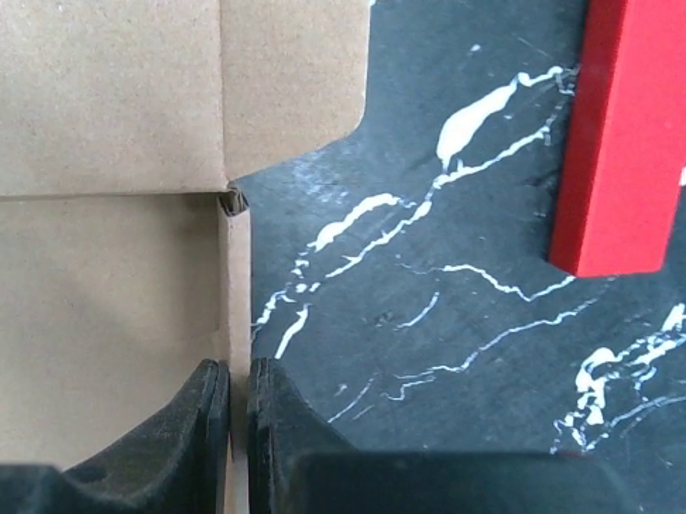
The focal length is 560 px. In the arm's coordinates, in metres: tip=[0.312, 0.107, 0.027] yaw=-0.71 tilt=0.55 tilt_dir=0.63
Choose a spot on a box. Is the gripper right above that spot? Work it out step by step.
Box: pixel (17, 301)
Spot straight below the gripper: (240, 367)
Error right in the picture ≈ -0.055 m
Error up in the picture ≈ 0.020 m
Picture right, in the arm's axes = (cos(yaw), sin(yaw)) = (cos(-0.71), sin(-0.71)) = (0.758, -0.652)
Picture up, in the arm's axes = (-sin(yaw), cos(yaw)) = (0.652, 0.758)
Move = error right × picture right + error up × picture up = -0.055 × (0.758, -0.652) + 0.020 × (0.652, 0.758) = (-0.029, 0.051) m
Target = tip + move = (0.312, 0.107) + (-0.029, 0.051) = (0.283, 0.158) m
Length of the move = √((-0.029)² + 0.051²) = 0.059 m
Lined up (within 0.02 m)? 0.059 ≥ 0.02, so no
